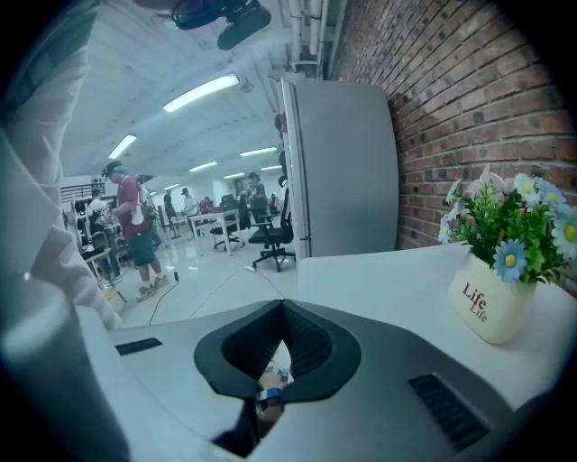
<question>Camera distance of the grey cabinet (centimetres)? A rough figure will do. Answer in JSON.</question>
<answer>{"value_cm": 58}</answer>
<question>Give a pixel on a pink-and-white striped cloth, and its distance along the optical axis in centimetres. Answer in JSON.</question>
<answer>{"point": null, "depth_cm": null}</answer>
